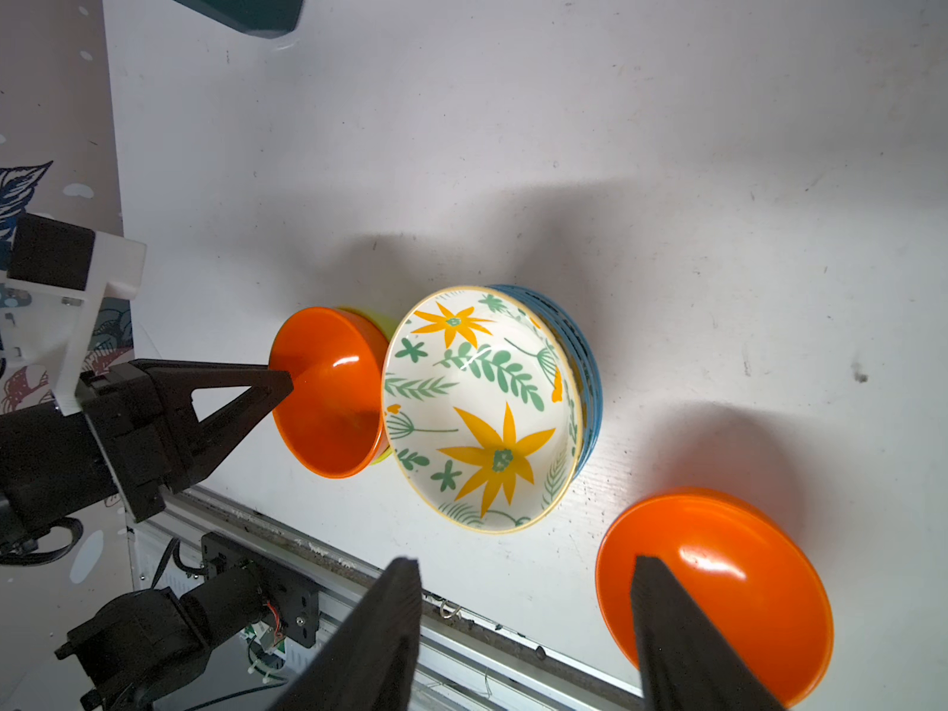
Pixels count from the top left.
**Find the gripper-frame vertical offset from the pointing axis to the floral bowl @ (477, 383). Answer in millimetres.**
43 millimeters down

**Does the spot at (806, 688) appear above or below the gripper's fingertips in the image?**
below

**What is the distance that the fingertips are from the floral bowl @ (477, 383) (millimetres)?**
167 millimeters

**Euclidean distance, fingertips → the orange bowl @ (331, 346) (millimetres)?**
267 millimeters

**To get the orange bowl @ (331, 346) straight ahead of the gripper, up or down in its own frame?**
down

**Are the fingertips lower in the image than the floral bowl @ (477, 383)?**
yes

